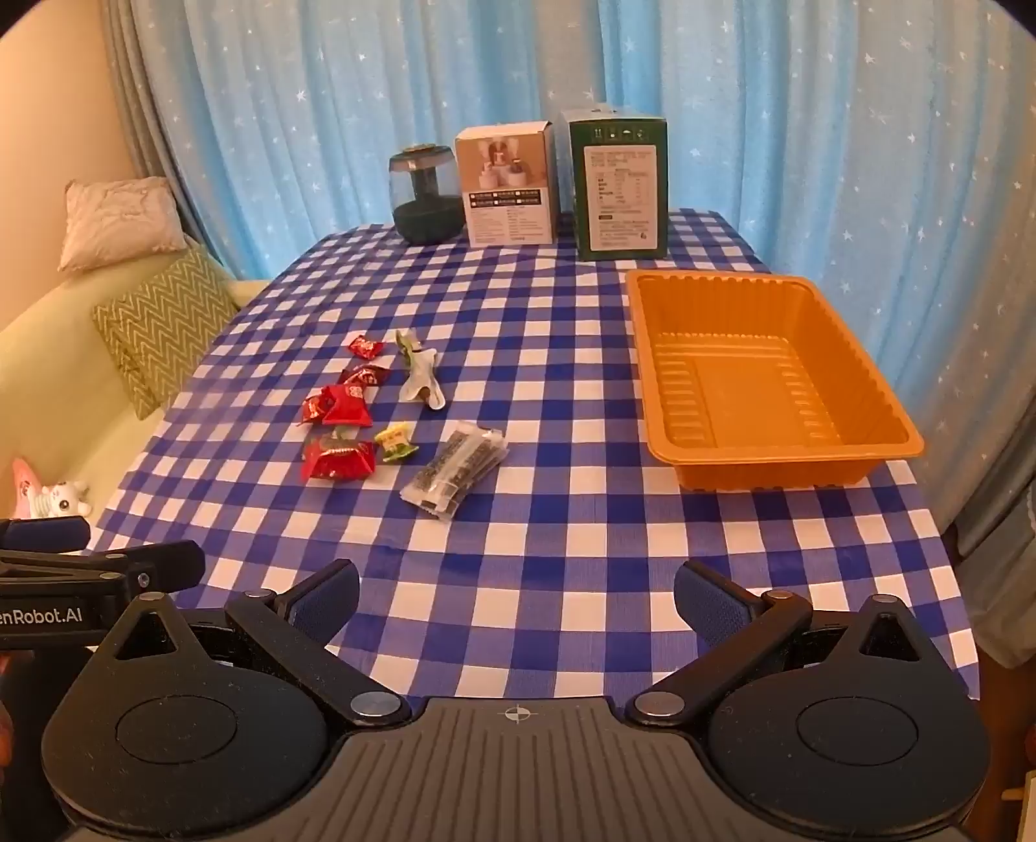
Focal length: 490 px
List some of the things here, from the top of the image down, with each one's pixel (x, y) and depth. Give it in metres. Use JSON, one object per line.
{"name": "blue curtain", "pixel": [282, 122], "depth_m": 0.926}
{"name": "dark green box", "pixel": [618, 159], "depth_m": 0.530}
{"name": "brown cardboard box", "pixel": [507, 180], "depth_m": 0.640}
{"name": "dark green glass container", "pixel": [428, 208], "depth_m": 0.732}
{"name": "green zigzag pillow", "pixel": [167, 324], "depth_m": 1.062}
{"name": "red snack package", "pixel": [362, 347], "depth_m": 0.518}
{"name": "red snack package", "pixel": [364, 374], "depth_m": 0.476}
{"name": "orange plastic bin", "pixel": [749, 381], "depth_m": 0.426}
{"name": "red snack package", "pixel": [349, 407], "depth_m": 0.436}
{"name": "red snack package", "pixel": [315, 407], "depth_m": 0.441}
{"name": "yellow candy wrapper", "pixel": [394, 442], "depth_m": 0.404}
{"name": "clear plastic snack package", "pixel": [471, 451], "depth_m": 0.373}
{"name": "red snack package", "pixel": [326, 455], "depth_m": 0.370}

